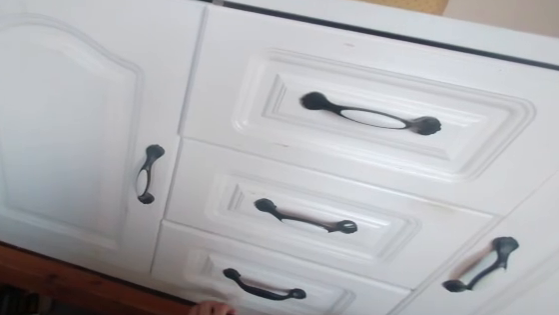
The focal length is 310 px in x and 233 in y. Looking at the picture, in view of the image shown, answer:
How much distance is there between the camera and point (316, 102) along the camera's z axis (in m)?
0.318

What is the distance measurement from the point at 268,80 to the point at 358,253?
0.350 metres

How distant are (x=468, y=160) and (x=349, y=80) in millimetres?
169

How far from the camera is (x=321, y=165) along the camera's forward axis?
38.4 centimetres

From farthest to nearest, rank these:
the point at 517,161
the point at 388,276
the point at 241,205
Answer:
the point at 388,276, the point at 241,205, the point at 517,161

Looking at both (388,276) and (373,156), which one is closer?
(373,156)

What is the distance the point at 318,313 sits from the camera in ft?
1.886

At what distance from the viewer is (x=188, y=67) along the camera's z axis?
33.3 centimetres

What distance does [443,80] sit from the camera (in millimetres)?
307

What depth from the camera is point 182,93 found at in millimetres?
356

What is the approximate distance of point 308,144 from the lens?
363 mm

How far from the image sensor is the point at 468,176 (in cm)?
36.9

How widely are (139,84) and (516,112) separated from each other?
400 millimetres

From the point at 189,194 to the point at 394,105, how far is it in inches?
12.34

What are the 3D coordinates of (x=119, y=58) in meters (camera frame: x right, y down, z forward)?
(-0.192, -0.157, 0.340)

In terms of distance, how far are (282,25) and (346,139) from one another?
0.556 feet

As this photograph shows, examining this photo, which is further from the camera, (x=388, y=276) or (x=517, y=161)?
(x=388, y=276)

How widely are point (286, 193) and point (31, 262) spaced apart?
24.37 inches

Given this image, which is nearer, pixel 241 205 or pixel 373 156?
pixel 373 156

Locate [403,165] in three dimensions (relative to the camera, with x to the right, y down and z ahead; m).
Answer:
(0.135, 0.011, 0.368)

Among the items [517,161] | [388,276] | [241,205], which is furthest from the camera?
[388,276]

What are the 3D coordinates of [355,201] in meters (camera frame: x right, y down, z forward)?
(0.094, 0.074, 0.419)

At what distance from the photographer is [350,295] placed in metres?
0.536
